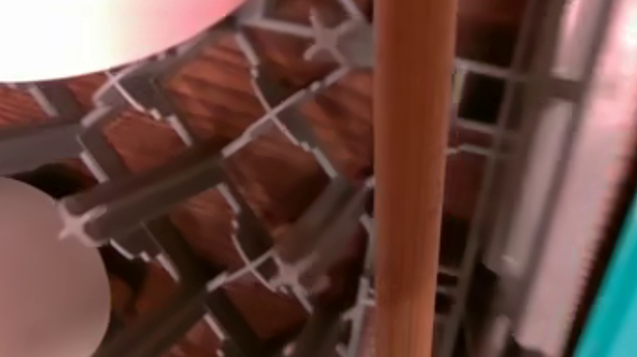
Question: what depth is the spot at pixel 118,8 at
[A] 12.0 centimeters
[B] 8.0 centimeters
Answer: A

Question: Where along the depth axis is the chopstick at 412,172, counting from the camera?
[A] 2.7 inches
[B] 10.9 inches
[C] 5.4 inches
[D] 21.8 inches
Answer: A

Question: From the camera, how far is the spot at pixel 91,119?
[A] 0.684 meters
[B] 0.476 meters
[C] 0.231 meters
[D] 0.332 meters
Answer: C

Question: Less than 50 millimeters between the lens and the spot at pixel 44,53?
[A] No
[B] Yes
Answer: A

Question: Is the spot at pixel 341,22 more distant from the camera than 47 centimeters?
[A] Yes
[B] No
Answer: B

